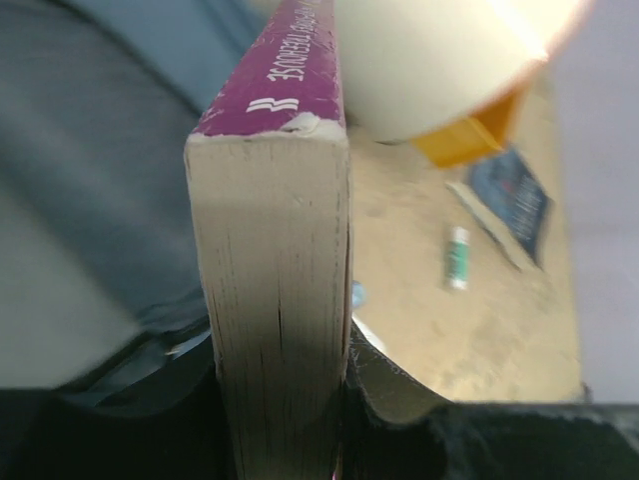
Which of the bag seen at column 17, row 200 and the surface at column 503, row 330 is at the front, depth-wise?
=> The bag seen at column 17, row 200 is nearer.
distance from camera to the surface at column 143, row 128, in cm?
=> Roughly 29.0 centimeters from the viewpoint.
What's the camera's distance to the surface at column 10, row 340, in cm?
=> Its depth is about 28.4 centimeters.
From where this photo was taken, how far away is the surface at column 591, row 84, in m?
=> That's 0.731 meters.
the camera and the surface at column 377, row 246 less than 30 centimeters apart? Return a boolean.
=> false
